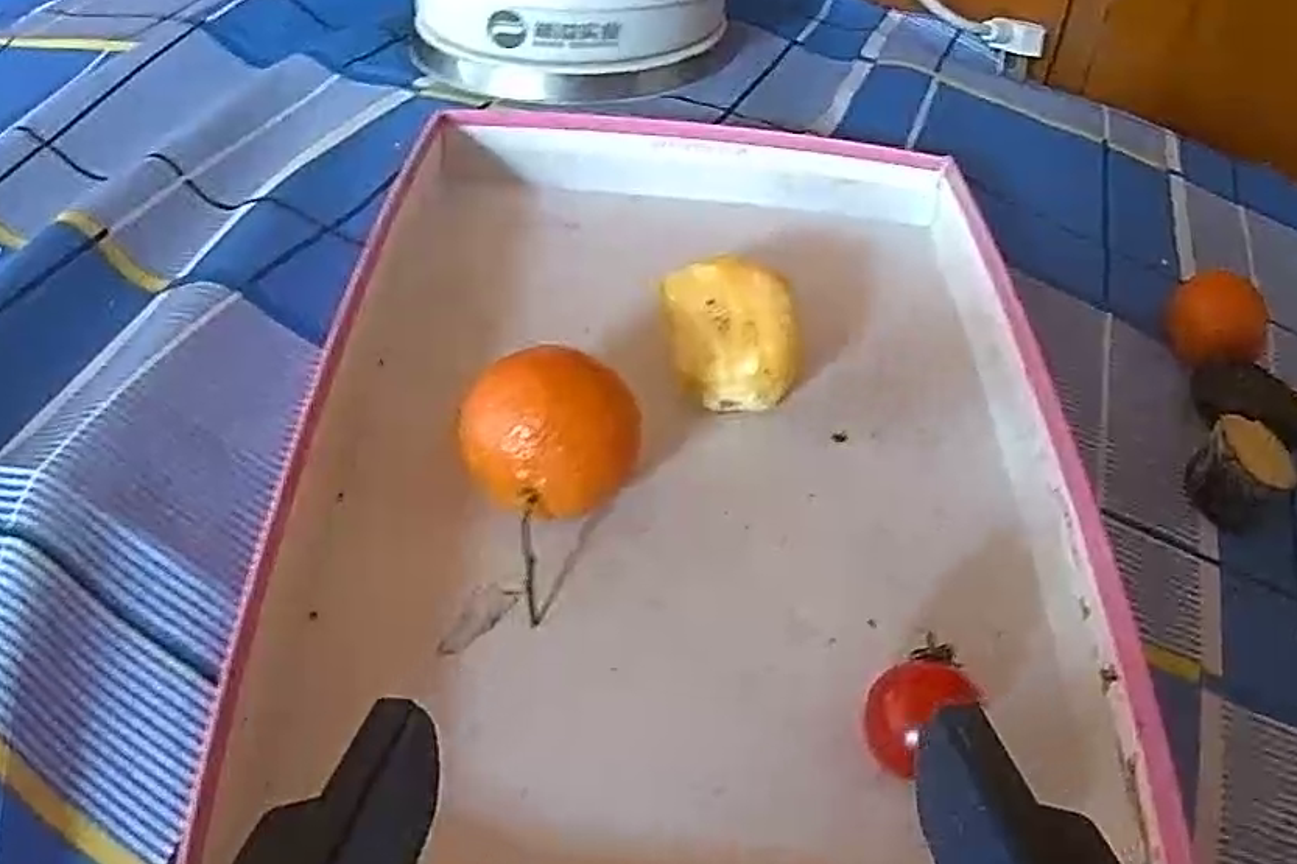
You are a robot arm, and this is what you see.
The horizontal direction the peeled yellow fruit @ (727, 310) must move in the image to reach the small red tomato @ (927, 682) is right.
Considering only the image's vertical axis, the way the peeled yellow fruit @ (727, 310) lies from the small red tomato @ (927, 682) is up.
